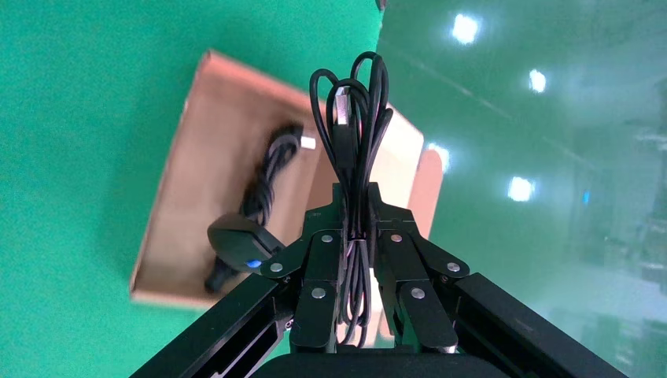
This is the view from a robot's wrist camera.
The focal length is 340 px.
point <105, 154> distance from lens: 12.8 inches
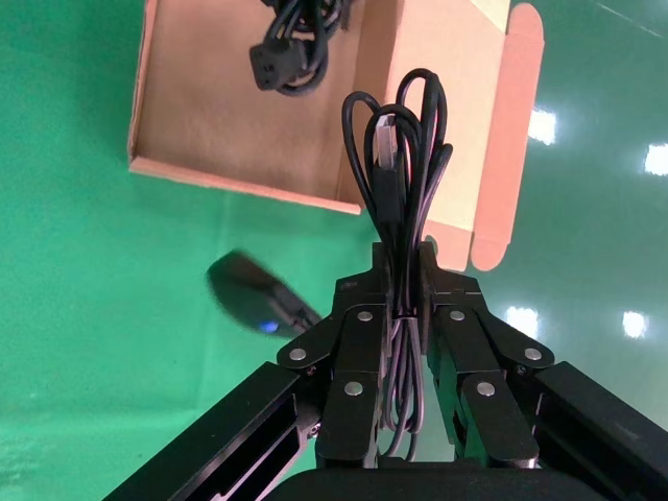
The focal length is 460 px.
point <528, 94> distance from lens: 20.2 inches
